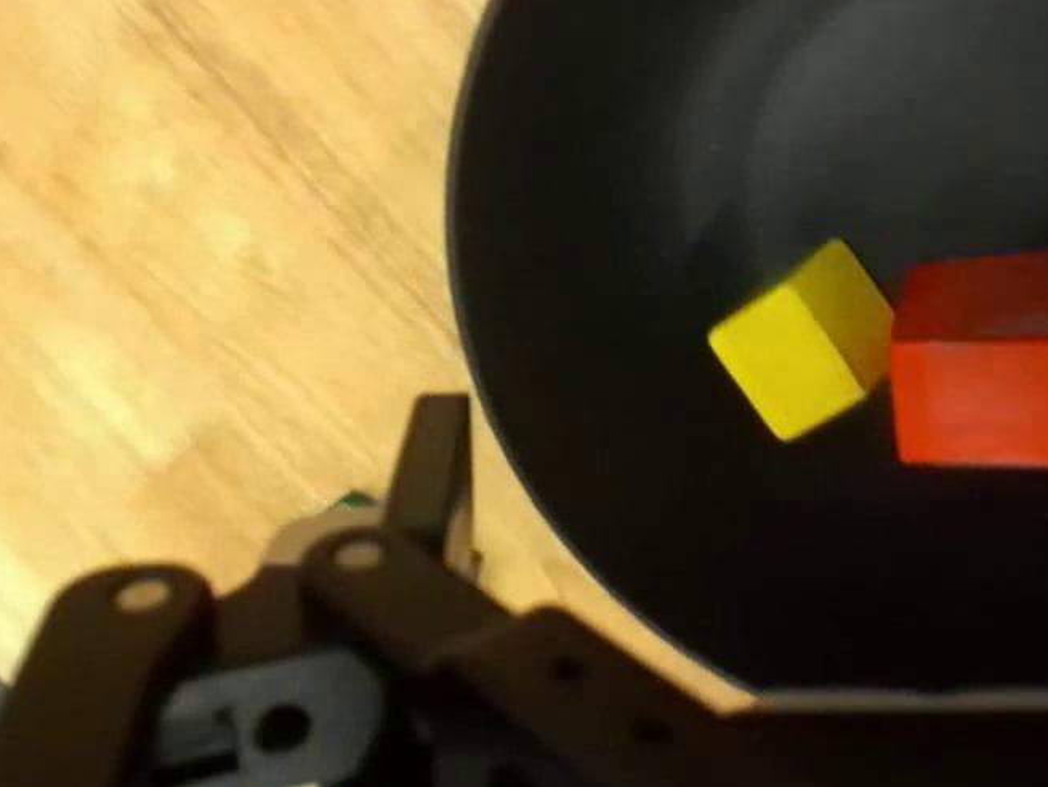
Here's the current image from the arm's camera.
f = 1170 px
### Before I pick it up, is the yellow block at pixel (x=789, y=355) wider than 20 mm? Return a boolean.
True

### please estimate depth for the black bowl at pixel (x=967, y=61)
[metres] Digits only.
0.225

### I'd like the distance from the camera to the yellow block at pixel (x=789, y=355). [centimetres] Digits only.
23.1

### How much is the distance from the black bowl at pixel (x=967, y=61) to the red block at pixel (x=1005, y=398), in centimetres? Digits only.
6.6

